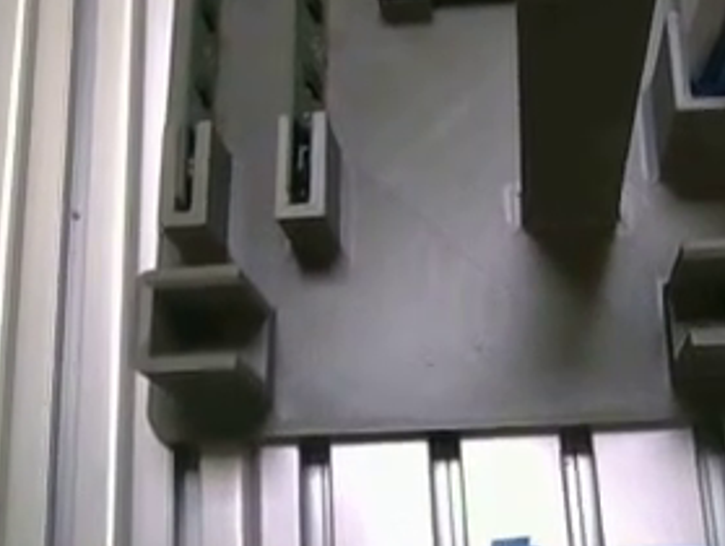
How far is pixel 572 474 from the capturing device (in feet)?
0.973

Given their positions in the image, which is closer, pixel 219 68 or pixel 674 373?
pixel 674 373

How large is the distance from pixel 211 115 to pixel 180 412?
100mm

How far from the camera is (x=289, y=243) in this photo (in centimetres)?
33.1

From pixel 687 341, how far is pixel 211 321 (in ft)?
0.449

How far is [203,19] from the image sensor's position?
35.9 centimetres

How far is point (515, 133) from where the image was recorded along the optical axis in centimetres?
33.6

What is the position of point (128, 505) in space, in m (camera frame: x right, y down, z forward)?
(-0.071, 0.071, 0.313)

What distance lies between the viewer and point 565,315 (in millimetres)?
310

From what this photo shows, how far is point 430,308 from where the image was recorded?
0.317 metres

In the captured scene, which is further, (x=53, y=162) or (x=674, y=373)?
(x=53, y=162)

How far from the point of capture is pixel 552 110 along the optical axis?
0.255 meters

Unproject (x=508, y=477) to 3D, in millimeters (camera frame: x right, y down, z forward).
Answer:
(43, 60, 297)

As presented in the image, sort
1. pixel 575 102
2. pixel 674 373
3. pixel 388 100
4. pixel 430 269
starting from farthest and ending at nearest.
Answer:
pixel 388 100 > pixel 430 269 > pixel 674 373 > pixel 575 102

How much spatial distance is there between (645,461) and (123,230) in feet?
0.612

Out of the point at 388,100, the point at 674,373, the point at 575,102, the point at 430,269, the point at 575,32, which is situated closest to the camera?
the point at 575,32

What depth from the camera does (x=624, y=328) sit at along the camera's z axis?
0.306 m

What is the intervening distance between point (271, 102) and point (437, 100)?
2.18 inches

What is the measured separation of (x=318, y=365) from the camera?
12.41 inches

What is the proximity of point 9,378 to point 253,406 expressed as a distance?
0.087m

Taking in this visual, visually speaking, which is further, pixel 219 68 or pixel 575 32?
pixel 219 68

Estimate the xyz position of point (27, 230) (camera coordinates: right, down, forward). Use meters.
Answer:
(-0.112, -0.014, 0.358)

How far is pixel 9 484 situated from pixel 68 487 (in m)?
0.019
